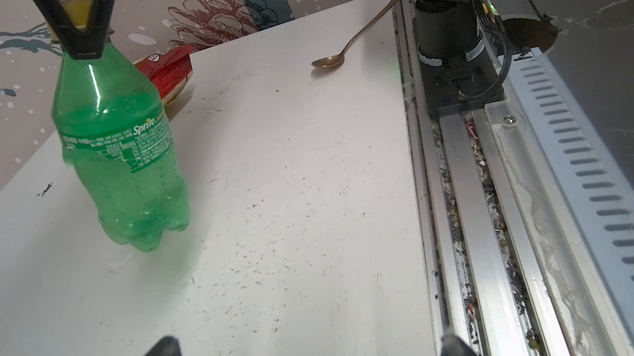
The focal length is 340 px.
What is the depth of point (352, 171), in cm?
33.3
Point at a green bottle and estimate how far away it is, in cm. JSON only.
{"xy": [109, 118], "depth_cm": 19.7}
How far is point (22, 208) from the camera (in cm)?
52.4
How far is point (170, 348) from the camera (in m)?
0.086
